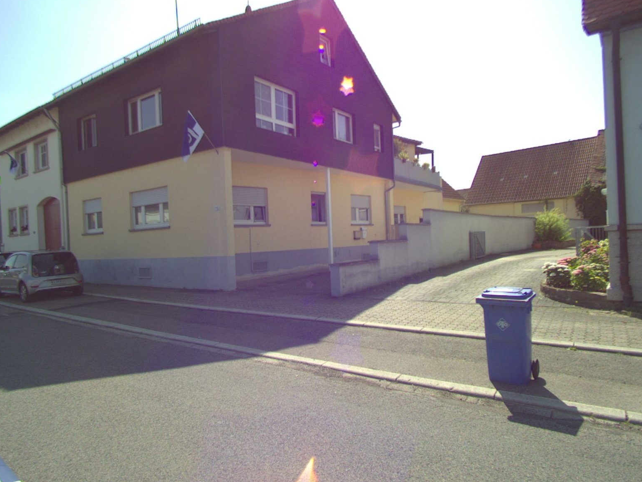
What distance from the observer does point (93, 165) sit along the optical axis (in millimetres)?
15730

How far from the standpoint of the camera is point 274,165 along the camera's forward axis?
1491 cm

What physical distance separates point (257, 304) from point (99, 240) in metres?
9.49

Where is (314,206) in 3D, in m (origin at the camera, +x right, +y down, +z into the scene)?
(-0.26, -1.42, 17.32)

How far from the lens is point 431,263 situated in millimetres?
14513

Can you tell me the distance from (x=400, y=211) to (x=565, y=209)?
21.5 m

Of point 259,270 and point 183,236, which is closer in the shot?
point 183,236

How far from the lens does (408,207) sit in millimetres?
26164

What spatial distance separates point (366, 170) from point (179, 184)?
338 inches

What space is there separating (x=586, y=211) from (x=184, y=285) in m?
36.7

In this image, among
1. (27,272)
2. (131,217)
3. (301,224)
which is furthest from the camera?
(301,224)

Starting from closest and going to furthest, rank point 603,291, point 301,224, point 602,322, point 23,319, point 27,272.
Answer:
point 602,322 < point 603,291 < point 23,319 < point 27,272 < point 301,224

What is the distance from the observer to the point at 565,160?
4082 cm

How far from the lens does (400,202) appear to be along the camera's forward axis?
2554 cm

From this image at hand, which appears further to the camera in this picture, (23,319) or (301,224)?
(301,224)

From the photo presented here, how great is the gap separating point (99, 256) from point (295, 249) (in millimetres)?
7690

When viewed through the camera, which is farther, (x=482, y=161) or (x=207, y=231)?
(x=482, y=161)

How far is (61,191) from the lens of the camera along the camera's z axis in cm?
1742

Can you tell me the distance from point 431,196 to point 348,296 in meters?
19.9

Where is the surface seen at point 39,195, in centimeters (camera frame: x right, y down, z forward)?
(-1309, -207, 1880)

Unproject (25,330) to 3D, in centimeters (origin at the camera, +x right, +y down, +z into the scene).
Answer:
(-594, 174, 811)

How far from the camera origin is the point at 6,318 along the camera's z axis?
998 centimetres

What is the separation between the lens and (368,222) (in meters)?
19.7
